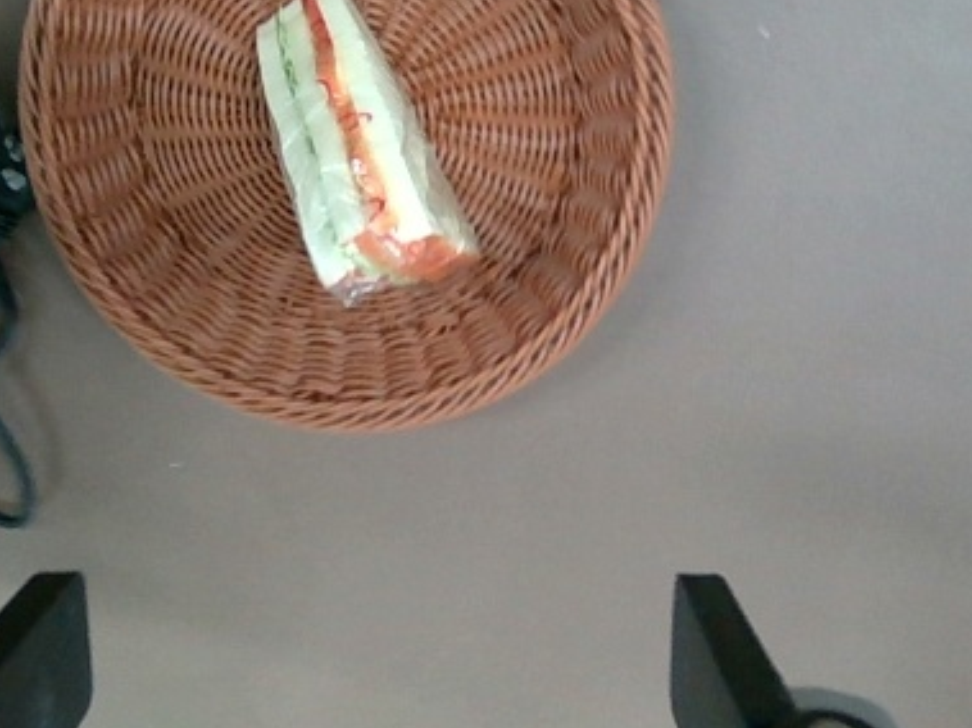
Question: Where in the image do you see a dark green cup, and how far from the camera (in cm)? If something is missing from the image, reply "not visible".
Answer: not visible

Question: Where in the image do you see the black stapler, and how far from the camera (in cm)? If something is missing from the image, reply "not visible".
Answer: not visible

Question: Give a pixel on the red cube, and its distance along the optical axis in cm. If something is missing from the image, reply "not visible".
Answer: not visible

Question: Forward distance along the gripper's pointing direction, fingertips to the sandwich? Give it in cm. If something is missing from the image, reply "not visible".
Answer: Approx. 25.1 centimeters.

